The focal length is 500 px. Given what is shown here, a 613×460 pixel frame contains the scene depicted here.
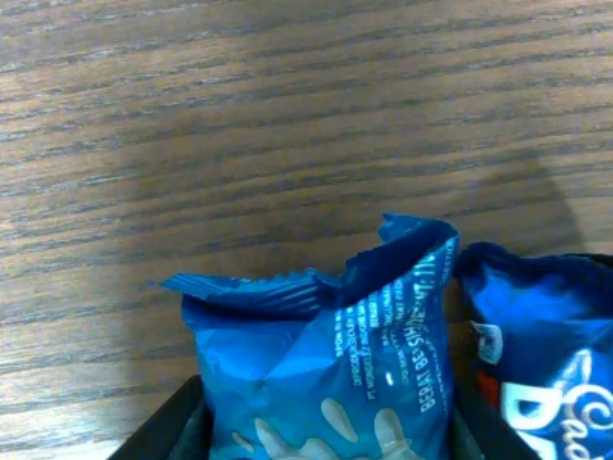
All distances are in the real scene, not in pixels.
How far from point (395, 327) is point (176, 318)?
5.6 centimetres

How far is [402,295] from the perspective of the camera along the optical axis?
2.95 inches

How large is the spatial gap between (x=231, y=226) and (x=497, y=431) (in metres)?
0.067

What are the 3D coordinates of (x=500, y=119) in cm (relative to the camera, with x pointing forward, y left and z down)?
(11.1, -4.4, -2.5)

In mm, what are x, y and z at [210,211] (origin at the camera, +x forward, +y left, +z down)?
(111, 21, -4)

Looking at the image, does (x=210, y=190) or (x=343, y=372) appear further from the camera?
(x=210, y=190)

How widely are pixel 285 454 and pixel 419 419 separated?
2.1 cm

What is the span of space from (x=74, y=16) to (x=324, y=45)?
0.056 metres

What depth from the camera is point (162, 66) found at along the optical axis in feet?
0.362

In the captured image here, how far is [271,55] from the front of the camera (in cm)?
11.0

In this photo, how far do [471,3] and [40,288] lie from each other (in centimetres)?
11.5

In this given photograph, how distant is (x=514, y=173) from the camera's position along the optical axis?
0.111 meters

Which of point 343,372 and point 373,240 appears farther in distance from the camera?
point 373,240

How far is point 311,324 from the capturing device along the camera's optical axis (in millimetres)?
76

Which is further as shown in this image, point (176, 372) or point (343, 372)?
point (176, 372)

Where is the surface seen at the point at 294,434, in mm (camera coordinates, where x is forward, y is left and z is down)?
(73, 2, 30)

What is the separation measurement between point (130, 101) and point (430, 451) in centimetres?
9.2

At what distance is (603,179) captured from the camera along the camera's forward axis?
111mm

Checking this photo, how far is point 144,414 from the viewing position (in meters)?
0.112

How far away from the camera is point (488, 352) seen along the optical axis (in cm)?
9.4

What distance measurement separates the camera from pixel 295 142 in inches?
4.35
